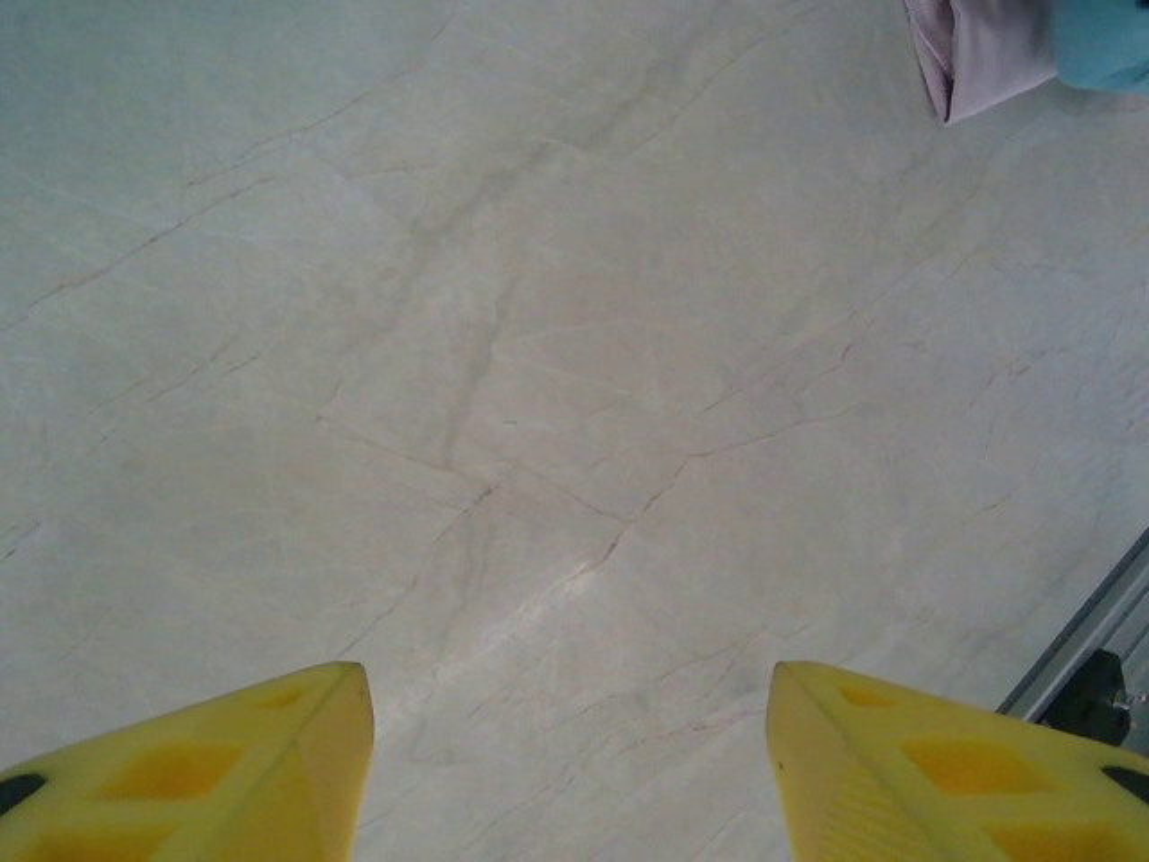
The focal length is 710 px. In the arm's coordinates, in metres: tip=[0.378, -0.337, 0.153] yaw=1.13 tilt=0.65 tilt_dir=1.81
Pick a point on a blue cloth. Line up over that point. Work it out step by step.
Blue cloth: pixel (1099, 35)
Going straight down, the gripper lands at: (338, 532)
Error right in the image ≈ 0.302 m
Error up in the image ≈ 0.189 m
Image right, in the arm's axes = (cos(yaw), sin(yaw)) = (cos(1.13), sin(1.13)) = (0.427, 0.904)
Image up, in the arm's axes = (-sin(yaw), cos(yaw)) = (-0.904, 0.427)
Move = error right * image right + error up * image up = 0.302 * (0.427, 0.904) + 0.189 * (-0.904, 0.427) = (-0.042, 0.354) m
Target = tip + move = (0.378, -0.337) + (-0.042, 0.354) = (0.336, 0.017) m
Length of the move = sqrt((-0.042)^2 + 0.354^2) = 0.356 m
Lined up already (within 0.02 m)? 0.356 >= 0.02, so no
